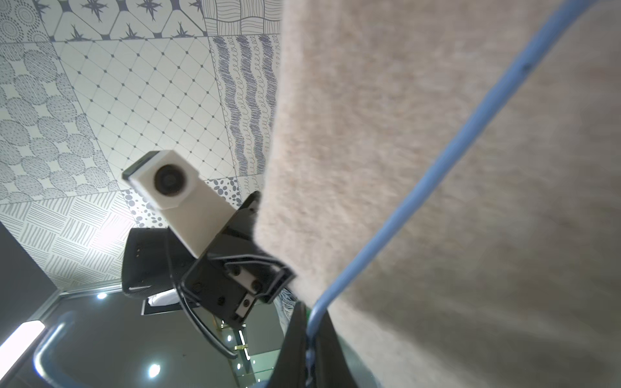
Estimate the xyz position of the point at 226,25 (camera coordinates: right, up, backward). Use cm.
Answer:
(-20.2, 37.9, -53.6)

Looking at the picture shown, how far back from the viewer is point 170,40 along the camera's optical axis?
0.528 meters

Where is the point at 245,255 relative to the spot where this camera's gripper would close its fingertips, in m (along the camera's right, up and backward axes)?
(-0.043, 0.009, -0.054)

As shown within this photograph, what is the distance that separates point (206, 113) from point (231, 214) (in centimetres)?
51.3

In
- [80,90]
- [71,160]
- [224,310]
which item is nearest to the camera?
[224,310]

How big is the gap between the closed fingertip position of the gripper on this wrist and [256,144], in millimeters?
622

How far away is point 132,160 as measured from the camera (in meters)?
0.624

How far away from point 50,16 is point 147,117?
0.243m

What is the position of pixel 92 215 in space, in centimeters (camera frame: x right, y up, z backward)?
(-66.3, -7.3, -66.9)

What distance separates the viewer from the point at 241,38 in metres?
0.552

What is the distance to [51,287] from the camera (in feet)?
2.461

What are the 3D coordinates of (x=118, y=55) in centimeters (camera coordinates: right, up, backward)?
(-45.6, 30.2, -52.1)

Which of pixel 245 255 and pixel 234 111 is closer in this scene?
pixel 245 255

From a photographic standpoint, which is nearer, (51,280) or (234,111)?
(234,111)

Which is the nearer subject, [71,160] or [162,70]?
[162,70]

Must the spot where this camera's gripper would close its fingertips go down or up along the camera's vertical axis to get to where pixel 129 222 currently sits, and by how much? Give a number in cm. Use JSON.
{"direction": "down", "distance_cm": 4.9}

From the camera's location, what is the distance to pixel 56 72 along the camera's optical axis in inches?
20.25

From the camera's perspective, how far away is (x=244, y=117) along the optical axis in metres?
0.631

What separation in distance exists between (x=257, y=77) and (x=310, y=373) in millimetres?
642

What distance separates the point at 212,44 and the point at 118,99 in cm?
27.6

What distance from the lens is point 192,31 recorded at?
52.9cm

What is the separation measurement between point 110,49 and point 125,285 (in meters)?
0.574

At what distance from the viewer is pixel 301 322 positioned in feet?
0.254

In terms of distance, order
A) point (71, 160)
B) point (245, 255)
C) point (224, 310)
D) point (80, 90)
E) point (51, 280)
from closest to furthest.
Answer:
1. point (245, 255)
2. point (224, 310)
3. point (80, 90)
4. point (71, 160)
5. point (51, 280)

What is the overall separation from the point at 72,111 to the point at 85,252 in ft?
1.430

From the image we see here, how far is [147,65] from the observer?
540mm
